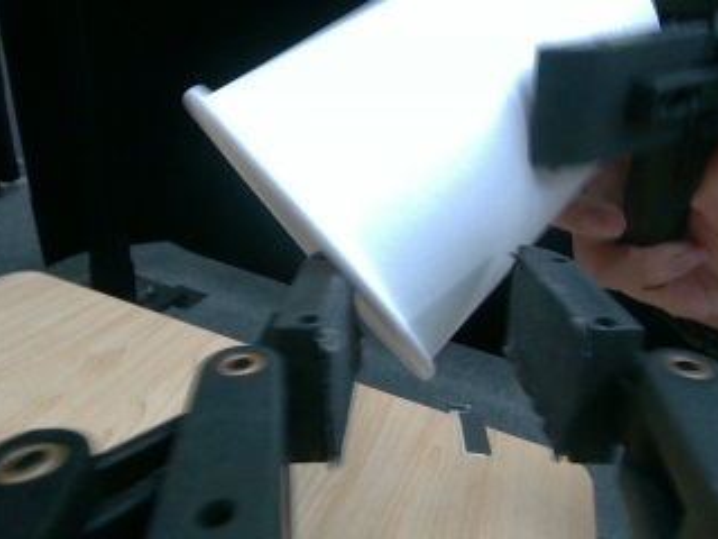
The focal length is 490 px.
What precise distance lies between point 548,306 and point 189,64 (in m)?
1.330

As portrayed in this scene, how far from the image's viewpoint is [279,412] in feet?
0.205

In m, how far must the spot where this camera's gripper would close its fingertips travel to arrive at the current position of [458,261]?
0.012

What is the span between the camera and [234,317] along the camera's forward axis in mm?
1527

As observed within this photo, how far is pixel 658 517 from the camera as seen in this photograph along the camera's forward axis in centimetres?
6.0

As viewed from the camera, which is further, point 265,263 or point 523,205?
point 265,263

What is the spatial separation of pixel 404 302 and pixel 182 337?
40.7cm

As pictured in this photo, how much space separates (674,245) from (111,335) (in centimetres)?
45.6

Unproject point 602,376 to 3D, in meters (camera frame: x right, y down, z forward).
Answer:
(0.037, 0.016, 0.072)

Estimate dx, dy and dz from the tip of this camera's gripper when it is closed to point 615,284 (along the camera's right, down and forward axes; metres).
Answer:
(0.087, -0.001, 0.079)

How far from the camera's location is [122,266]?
1437mm

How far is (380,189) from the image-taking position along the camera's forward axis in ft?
0.355

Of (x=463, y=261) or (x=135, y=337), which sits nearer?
(x=463, y=261)

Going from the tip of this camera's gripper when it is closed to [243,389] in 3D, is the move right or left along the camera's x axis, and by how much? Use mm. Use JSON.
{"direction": "left", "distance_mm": 33}

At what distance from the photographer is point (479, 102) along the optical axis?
111mm

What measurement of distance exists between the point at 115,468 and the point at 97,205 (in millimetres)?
1443

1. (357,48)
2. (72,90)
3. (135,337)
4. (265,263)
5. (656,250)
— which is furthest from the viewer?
(265,263)

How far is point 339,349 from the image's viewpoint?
0.079 metres

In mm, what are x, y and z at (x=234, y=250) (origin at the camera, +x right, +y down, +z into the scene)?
(-373, -58, 1490)

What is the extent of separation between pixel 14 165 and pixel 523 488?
242.2cm

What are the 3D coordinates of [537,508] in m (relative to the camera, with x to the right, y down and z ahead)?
(0.130, 0.175, 0.346)

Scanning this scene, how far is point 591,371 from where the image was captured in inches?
2.81

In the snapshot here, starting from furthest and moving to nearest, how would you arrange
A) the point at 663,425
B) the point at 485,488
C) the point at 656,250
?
the point at 485,488 → the point at 656,250 → the point at 663,425

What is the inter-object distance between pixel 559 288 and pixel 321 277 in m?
0.042

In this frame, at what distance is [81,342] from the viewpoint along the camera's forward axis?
44.9 cm

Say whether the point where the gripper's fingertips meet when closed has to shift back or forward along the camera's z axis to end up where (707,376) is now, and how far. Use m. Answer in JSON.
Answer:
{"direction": "back", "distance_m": 0.049}

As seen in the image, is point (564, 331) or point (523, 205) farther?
point (523, 205)
